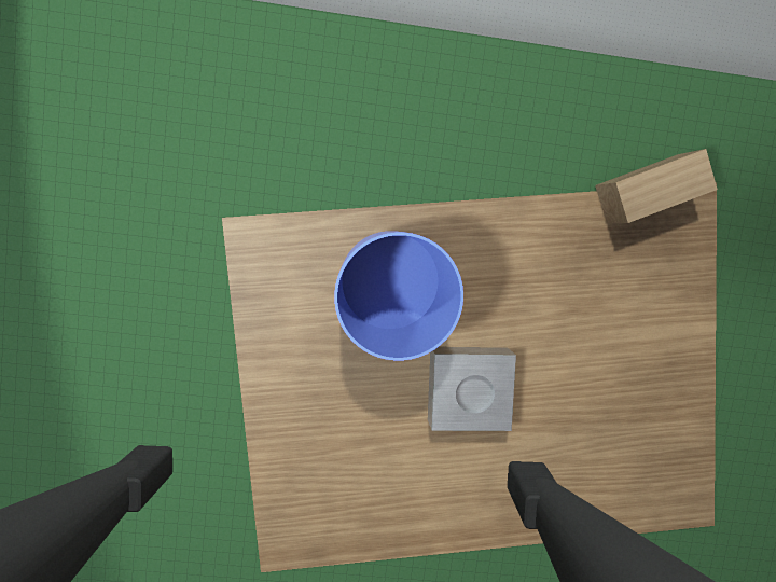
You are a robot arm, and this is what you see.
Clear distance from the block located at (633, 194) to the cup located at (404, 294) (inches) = 6.0 inches
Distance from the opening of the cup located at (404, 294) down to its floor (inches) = 3.8 inches
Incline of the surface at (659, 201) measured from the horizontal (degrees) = 0 degrees
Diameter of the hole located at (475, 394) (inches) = 1.3 inches
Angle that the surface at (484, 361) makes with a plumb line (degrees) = 90 degrees
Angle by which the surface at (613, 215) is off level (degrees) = 90 degrees
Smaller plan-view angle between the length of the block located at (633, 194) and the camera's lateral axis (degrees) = 20 degrees
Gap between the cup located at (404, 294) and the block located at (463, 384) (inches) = 1.0 inches
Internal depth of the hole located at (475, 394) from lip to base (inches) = 0.3 inches
